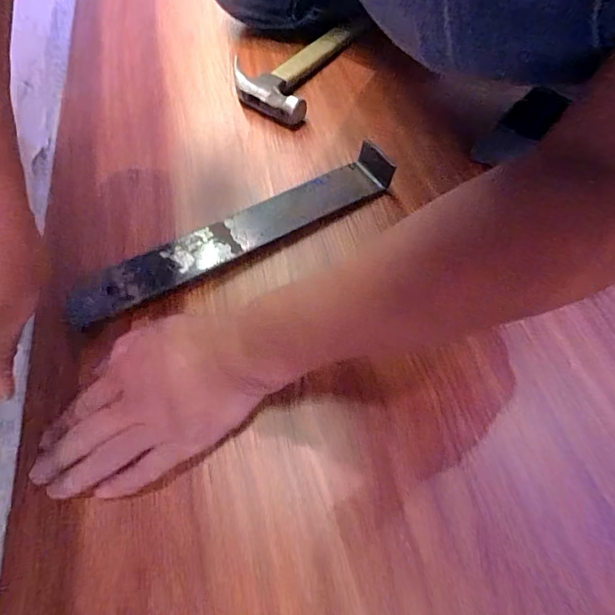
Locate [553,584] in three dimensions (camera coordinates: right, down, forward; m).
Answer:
(0.150, 0.169, 0.251)

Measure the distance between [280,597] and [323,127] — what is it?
461 mm

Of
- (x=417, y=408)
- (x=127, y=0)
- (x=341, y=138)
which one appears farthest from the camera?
(x=127, y=0)

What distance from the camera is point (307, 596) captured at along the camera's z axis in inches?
10.06

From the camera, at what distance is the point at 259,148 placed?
18.85 inches

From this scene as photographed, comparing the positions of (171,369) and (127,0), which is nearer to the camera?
(171,369)

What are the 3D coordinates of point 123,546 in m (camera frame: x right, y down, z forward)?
(-0.123, 0.160, 0.275)

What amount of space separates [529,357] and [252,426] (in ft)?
0.742

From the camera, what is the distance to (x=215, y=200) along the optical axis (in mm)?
432

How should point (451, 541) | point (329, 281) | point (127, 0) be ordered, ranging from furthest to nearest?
point (127, 0) > point (329, 281) > point (451, 541)

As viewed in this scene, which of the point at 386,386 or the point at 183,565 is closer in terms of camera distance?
the point at 183,565

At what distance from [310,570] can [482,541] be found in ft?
0.367

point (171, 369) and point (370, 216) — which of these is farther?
point (370, 216)

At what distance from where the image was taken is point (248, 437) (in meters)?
0.309

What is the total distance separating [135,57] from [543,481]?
0.715 meters

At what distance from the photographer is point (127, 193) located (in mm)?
452

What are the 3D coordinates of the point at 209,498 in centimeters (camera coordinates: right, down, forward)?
(-6.9, 13.4, 29.0)

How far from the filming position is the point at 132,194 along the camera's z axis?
45.1 centimetres

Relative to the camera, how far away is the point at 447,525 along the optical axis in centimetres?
27.2

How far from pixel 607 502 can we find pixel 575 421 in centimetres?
5.4

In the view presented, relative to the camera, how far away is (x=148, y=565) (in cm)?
27.0

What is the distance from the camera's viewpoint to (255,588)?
260 millimetres

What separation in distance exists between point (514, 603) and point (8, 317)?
0.346 m
